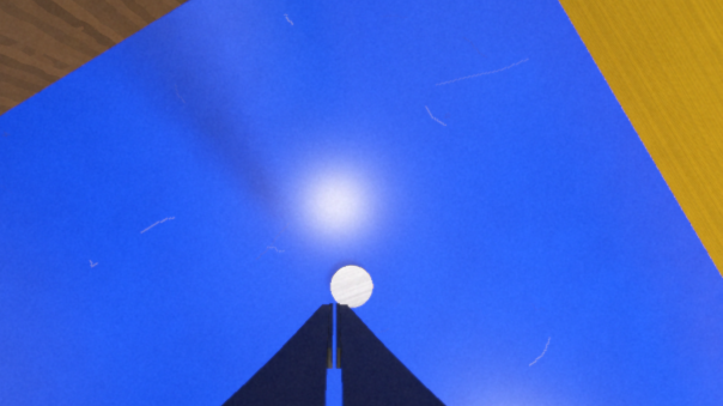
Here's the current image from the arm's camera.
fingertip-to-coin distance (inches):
1.1
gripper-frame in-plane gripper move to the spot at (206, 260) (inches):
2.7 to the left / 0.6 up
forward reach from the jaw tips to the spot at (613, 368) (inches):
1.1
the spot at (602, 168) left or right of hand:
right
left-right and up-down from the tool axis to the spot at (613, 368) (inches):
5.9 to the right / 1.7 down
